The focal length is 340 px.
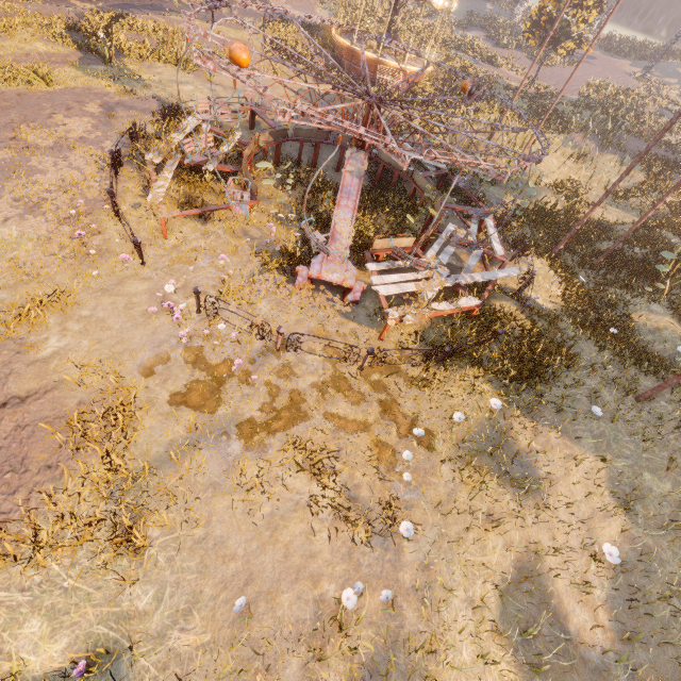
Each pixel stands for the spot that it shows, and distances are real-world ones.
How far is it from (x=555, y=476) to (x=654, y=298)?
9.54 meters

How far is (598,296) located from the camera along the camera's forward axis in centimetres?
1302

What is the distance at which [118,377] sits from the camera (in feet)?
21.1

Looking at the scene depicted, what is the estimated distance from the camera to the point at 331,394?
7.35m

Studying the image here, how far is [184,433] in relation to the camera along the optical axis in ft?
19.0

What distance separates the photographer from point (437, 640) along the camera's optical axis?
15.7ft

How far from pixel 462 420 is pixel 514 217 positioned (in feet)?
43.0

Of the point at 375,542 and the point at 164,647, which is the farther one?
the point at 375,542

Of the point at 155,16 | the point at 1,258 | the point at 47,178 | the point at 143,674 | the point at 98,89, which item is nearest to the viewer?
the point at 143,674

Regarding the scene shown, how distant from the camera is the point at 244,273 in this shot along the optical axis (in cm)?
888

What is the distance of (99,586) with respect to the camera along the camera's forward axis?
480cm

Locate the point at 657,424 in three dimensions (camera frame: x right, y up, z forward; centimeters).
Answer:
(785, -207, 845)

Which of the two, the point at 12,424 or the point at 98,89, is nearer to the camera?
the point at 12,424

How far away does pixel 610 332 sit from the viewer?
39.2 feet

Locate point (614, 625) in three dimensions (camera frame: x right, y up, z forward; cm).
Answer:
(470, -489, 584)

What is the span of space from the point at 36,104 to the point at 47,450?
12538 millimetres

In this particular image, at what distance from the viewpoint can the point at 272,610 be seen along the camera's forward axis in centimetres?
491

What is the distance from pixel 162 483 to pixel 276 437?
1.97 m

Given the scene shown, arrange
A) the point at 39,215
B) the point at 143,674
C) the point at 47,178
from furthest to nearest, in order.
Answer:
the point at 47,178, the point at 39,215, the point at 143,674

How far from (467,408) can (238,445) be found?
16.7 ft

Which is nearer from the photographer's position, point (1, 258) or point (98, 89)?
point (1, 258)

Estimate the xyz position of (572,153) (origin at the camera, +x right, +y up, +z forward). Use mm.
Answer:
(16452, 13214, 24094)

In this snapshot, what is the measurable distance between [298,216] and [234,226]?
219 centimetres
